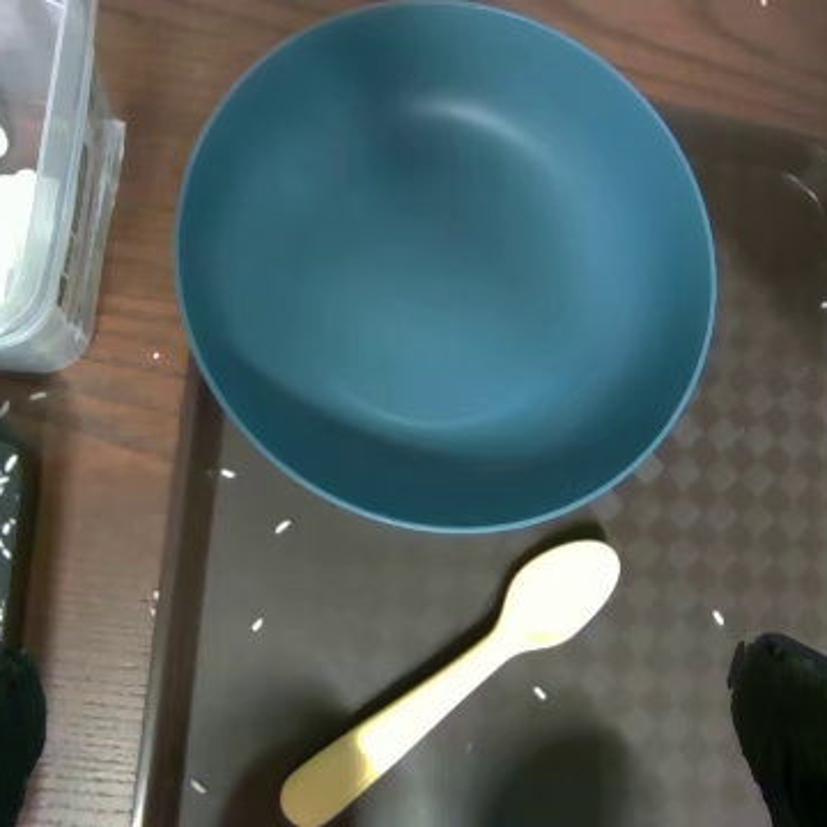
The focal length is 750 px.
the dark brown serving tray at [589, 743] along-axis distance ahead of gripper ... 14.2 centimeters
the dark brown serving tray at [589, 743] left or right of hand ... right
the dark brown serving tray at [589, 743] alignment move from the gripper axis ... right: 8.5 centimeters and down: 18.1 centimeters
